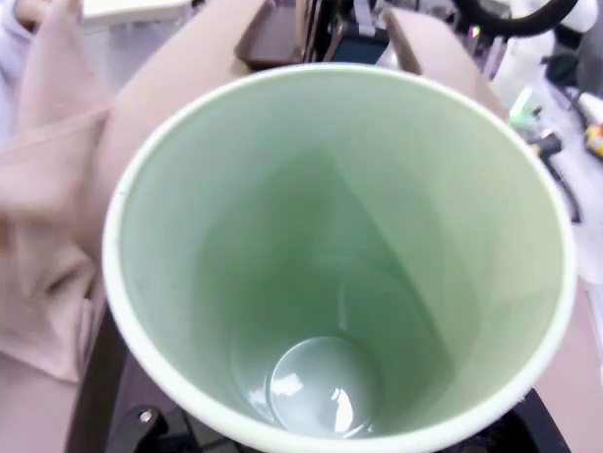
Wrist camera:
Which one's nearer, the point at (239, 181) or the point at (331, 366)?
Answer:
the point at (239, 181)
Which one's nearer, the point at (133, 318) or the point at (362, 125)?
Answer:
the point at (133, 318)
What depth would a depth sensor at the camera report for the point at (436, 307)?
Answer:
0.130 metres
